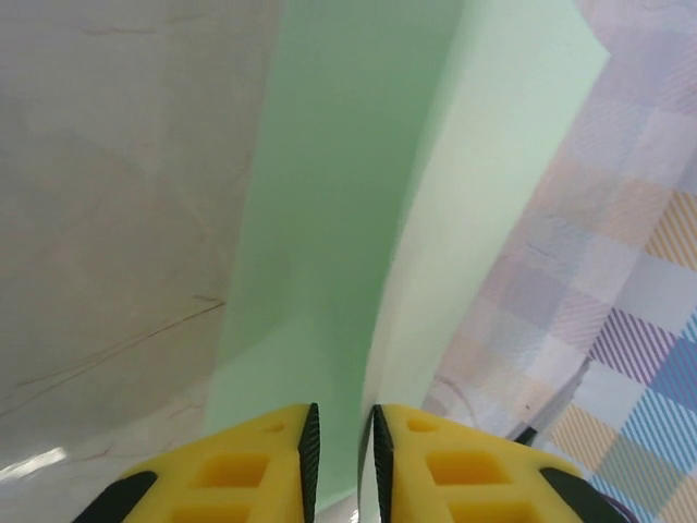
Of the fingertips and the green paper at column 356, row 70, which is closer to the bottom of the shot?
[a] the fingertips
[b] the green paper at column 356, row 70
a
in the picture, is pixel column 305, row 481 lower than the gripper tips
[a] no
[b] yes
b
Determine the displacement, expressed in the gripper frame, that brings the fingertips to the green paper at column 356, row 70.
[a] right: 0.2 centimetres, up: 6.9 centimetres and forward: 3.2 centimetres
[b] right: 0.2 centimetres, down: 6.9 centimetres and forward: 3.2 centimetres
a
